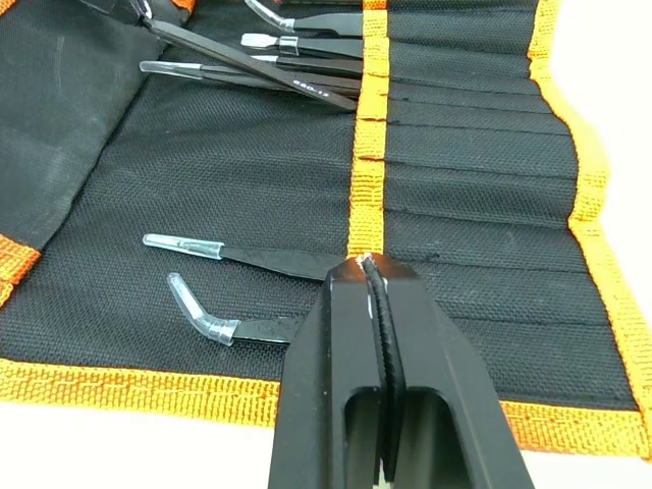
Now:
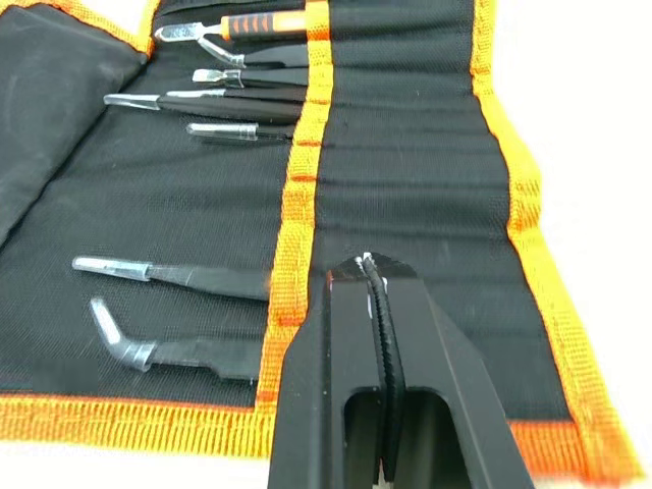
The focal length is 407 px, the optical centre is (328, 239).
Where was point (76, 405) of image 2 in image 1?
[173, 378]
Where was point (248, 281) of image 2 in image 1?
[323, 262]
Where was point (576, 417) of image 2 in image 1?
[640, 403]
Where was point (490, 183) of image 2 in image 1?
[557, 172]
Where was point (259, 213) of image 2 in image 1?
[326, 192]
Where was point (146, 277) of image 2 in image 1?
[220, 256]
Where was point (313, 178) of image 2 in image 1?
[380, 159]
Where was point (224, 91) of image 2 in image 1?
[277, 57]
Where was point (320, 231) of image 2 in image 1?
[389, 215]
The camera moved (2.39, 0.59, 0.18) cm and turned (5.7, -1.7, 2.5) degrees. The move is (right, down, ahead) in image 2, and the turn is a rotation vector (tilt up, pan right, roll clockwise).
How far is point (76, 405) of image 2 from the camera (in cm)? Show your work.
Match in image 1: (173, 378)
Lens distortion: small
With the camera's turn undone = (173, 378) rotated by (-5.7, 1.7, -2.5) degrees = (188, 430)
Parallax in x = 188 − 76 = 112 px
Pixels from centre = 188 − 328 = -140 px
Depth = (focal length × move right − pixels from centre × move ahead) ÷ parallax = (407 × 2.39 − (-140) × 0.18) ÷ 112 = (972.73 − (-25.2)) ÷ 112 = 997.93 ÷ 112 = 8.9 cm
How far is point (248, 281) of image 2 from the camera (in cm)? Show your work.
Match in image 1: (323, 262)
Lens distortion: small
With the camera's turn undone = (323, 262) rotated by (-5.7, 1.7, -2.5) degrees = (337, 303)
Parallax in x = 337 − 248 = 89 px
Pixels from centre = 337 − 328 = 9 px
Depth = (focal length × move right − pixels from centre × move ahead) ÷ parallax = (407 × 2.39 − 9 × 0.18) ÷ 89 = (972.73 − 1.62) ÷ 89 = 971.11 ÷ 89 = 10.9 cm
